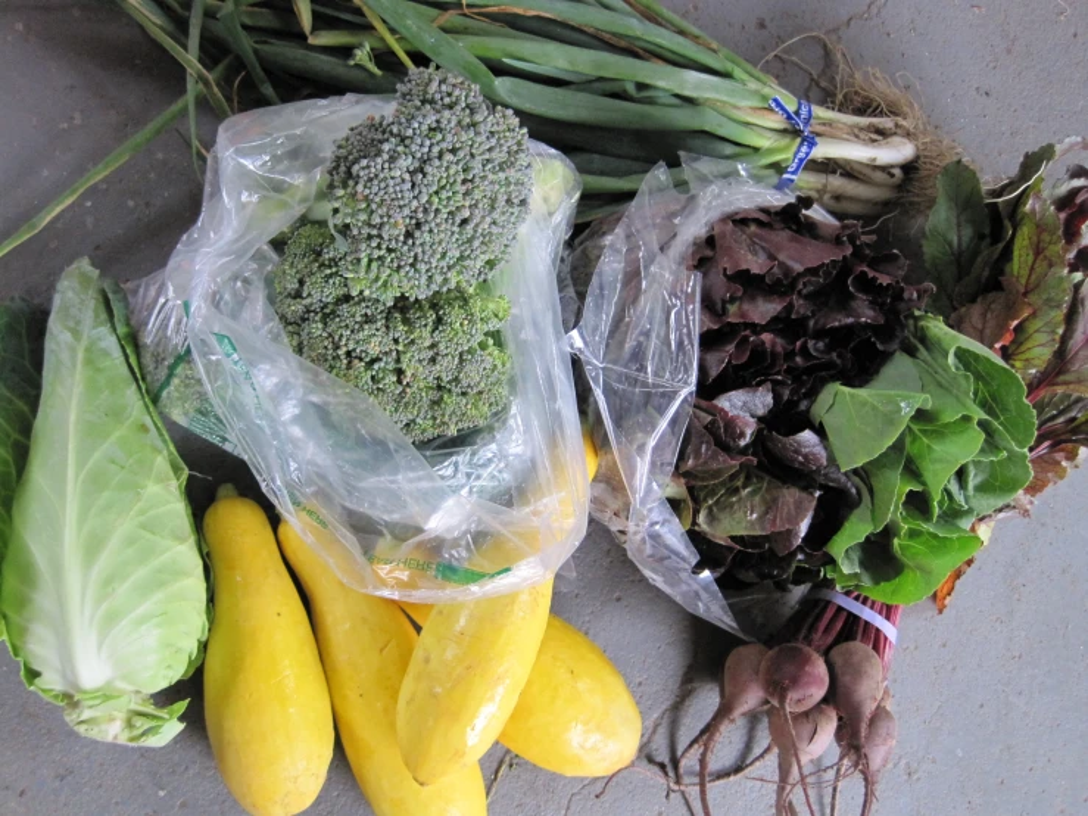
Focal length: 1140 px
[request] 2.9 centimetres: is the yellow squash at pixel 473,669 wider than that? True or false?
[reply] true
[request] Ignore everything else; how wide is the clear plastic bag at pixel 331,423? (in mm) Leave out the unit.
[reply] 270
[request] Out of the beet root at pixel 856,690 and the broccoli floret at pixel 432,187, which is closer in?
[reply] broccoli floret
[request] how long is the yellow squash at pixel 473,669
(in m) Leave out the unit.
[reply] 0.202
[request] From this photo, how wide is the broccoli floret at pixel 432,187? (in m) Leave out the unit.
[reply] 0.110
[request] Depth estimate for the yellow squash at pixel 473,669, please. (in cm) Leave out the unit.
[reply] 60.7
